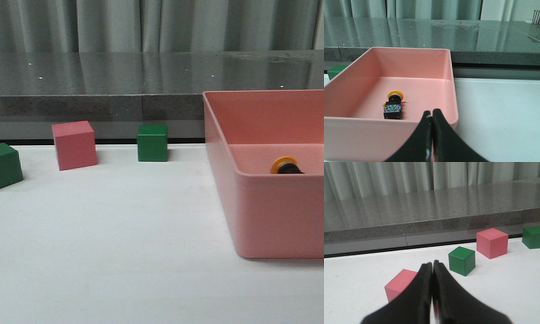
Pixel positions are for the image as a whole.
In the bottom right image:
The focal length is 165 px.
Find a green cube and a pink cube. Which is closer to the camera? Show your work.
Green cube: pixel (532, 237), depth ≈ 46.6 cm
Pink cube: pixel (399, 284), depth ≈ 31.7 cm
Comparison: 31.7 < 46.6
Answer: pink cube
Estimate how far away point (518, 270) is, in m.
0.404
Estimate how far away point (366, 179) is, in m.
1.102
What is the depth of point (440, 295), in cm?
8.1
